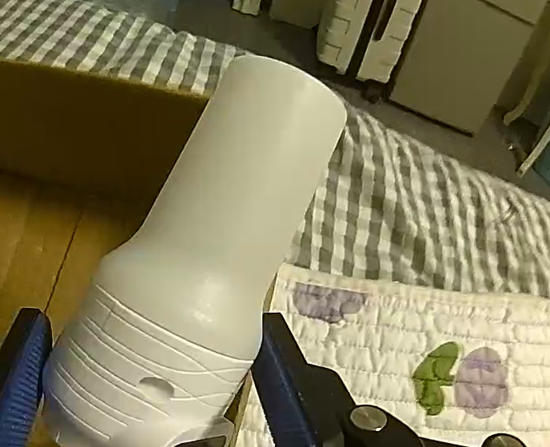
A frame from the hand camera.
- Depth to pixel (411,161), please. (Unit: centimeters) Digits only.
= 40.7
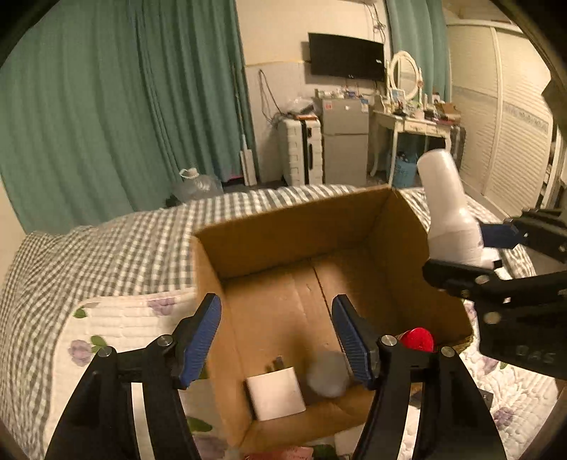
- Depth to pixel (400,129), please. (Unit: centimeters) Digits only.
= 138.9
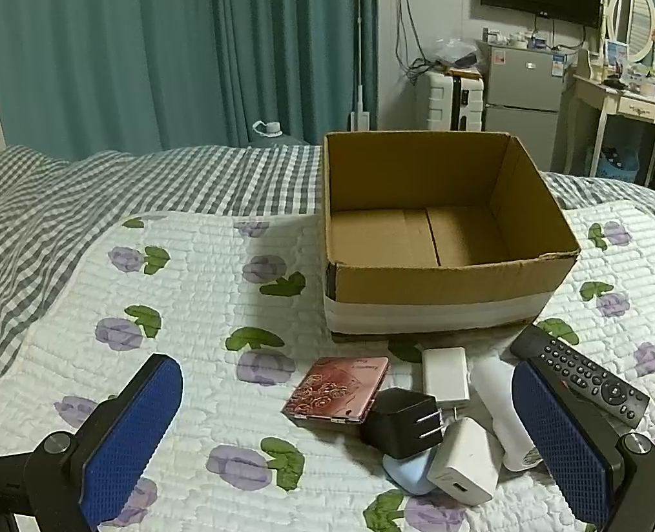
- Depth to pixel (627,6), please. (Unit: centimeters) Digits only.
= 139.3
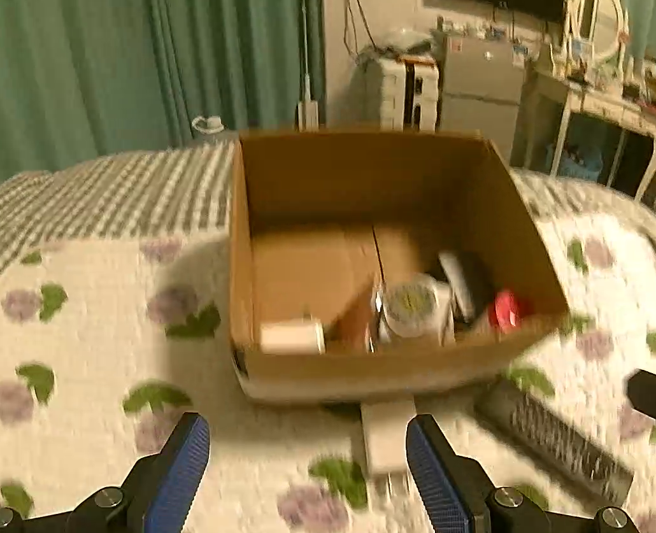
- Depth to pixel (392,191), please. (Unit: centimeters) Digits only.
= 36.7
